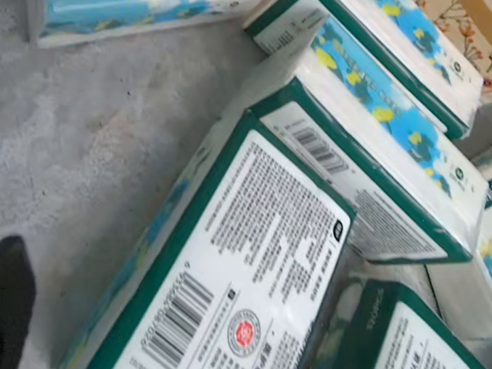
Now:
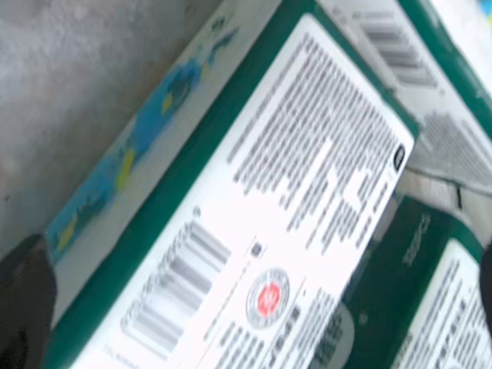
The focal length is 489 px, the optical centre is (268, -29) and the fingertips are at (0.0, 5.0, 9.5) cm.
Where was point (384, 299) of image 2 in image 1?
[354, 362]
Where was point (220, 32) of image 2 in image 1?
[201, 155]
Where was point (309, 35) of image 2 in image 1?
[255, 143]
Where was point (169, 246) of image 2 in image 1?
[170, 289]
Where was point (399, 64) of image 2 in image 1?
[322, 157]
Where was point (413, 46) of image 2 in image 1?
[324, 140]
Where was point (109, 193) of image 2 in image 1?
[130, 272]
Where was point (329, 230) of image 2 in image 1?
[287, 283]
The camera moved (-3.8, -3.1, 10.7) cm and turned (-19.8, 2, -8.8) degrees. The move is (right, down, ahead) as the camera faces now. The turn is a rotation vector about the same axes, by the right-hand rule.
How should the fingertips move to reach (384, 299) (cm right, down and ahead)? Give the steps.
Same point in image 1: (354, 362)
Lens distortion: small
Corrected for the turn = (354, 362) rotated by (19.8, -2, 8.8) degrees = (285, 143)
Disparity in y = 143 - 299 = -156 px
Pixels from centre = 143 - (-29) = 172 px
Depth = (focal length * move down - pixels from centre * move ahead) / disparity = (489 * (-3.1) - 172 * 10.7) / (-156) = (-1515.9 - 1840.4) / (-156) = -3356.3 / (-156) = 21.5 cm
Right of the camera ≈ 5.1 cm
Down from the camera ≈ 13.6 cm
From the fingertips = (right, down, depth) - fingertips = (5.1, 13.6, 21.5) - (0.0, 5.0, 9.5) = (5.1, 8.6, 12.0) cm
Would closing now pinch that exact spot? no
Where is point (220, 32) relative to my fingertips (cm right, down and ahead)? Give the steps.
Same point in image 1: (201, 155)
Lens distortion: small, but non-square pixels can throw off triangulation
Estimated depth ≈ 19.1 cm
Right of the camera ≈ -1.8 cm
Down from the camera ≈ 2.2 cm
From the fingertips = (right, down, depth) - fingertips = (-1.8, 2.2, 19.1) - (0.0, 5.0, 9.5) = (-1.8, -2.8, 9.6) cm
Would closing now pinch that exact spot? no
